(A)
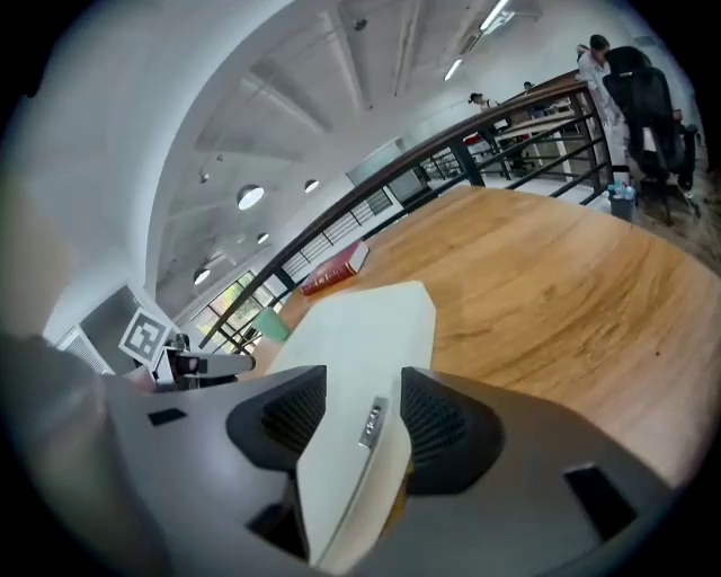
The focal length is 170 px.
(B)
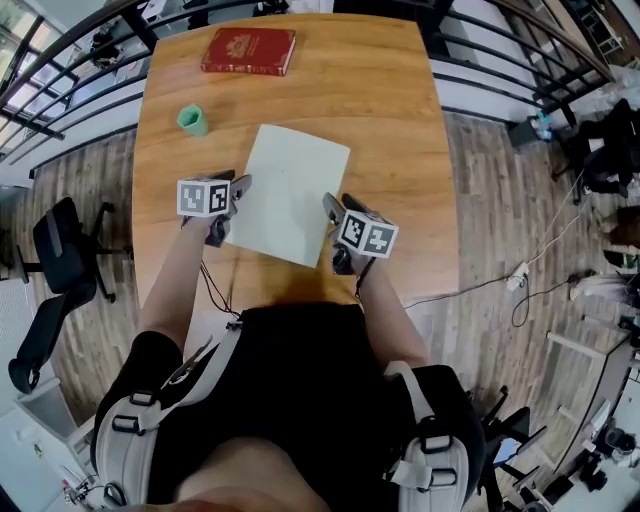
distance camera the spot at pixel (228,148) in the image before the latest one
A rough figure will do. Approximately 8 ft
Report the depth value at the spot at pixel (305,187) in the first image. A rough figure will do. Approximately 16 ft
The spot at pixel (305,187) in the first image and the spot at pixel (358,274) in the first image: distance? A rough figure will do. Approximately 18 ft
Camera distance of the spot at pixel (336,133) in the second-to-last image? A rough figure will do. Approximately 15 ft
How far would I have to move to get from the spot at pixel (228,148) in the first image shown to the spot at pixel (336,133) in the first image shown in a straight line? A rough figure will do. Approximately 12 ft
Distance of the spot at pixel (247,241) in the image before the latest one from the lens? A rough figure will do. Approximately 18 ft
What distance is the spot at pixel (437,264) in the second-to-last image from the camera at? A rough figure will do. Approximately 1 ft
